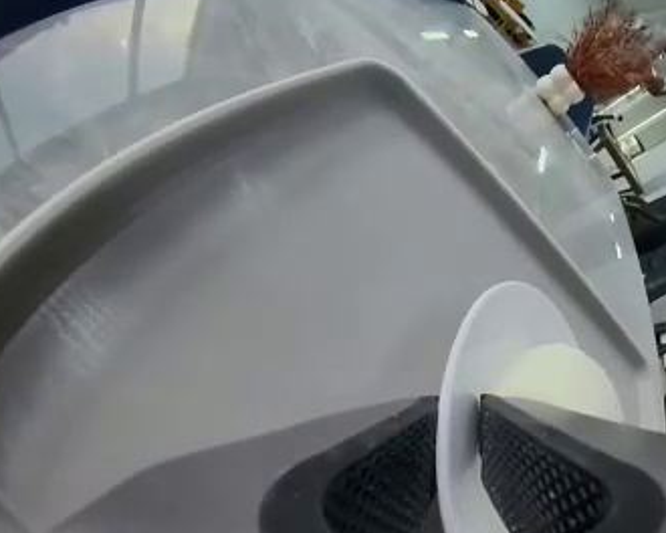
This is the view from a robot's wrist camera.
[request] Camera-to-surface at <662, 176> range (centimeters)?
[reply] ~200.5 cm.
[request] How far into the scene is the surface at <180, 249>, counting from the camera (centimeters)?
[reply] ~10.5 cm.
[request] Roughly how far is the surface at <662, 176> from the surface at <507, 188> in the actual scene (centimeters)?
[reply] ~408.9 cm.
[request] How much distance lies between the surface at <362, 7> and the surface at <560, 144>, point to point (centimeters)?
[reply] ~39.4 cm.
